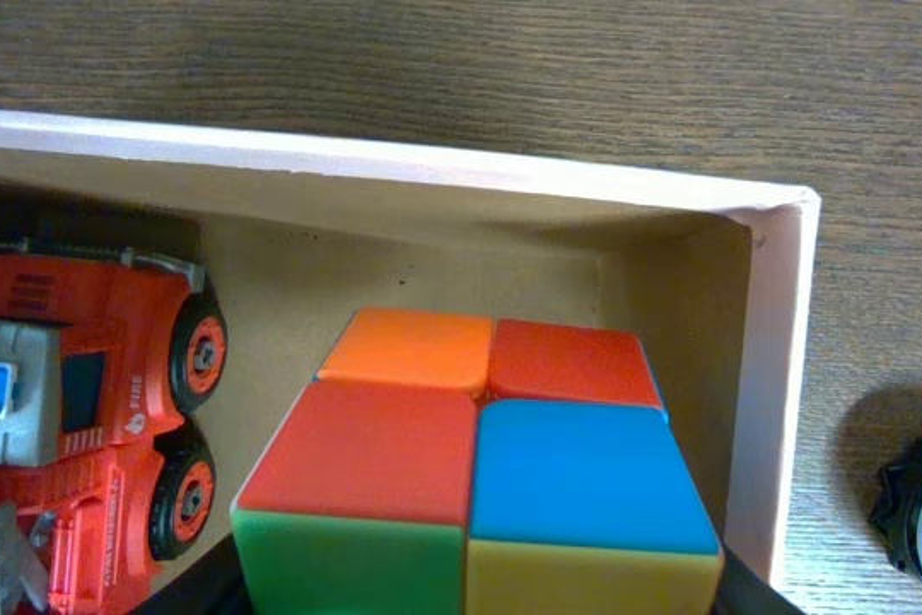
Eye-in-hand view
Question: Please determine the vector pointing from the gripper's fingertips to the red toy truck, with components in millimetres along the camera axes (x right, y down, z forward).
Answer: -83, -25, 24

